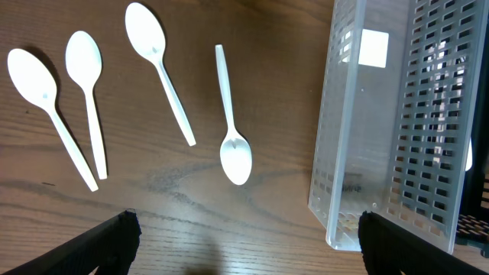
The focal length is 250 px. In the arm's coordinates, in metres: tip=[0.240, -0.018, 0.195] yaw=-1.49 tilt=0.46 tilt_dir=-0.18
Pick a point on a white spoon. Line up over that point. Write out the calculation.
White spoon: pixel (234, 147)
Where the gripper would land: (223, 163)
Offset right in the picture ~ 0.014 m
Offset up in the picture ~ 0.020 m
Picture right, in the arm's axes = (cos(yaw), sin(yaw)) = (cos(-1.49), sin(-1.49)) = (0.081, -0.997)
Picture up, in the arm's axes = (-sin(yaw), cos(yaw)) = (0.997, 0.081)
Move = offset right * picture right + offset up * picture up = 0.014 * (0.081, -0.997) + 0.020 * (0.997, 0.081) = (0.021, -0.012) m
Goal = tip + move = (0.240, -0.018) + (0.021, -0.012) = (0.261, -0.030) m
Distance to move = sqrt(0.021**2 + (-0.012)**2) = 0.024 m
Lined up before the move (within 0.02 m)? 0.024 >= 0.02, so no
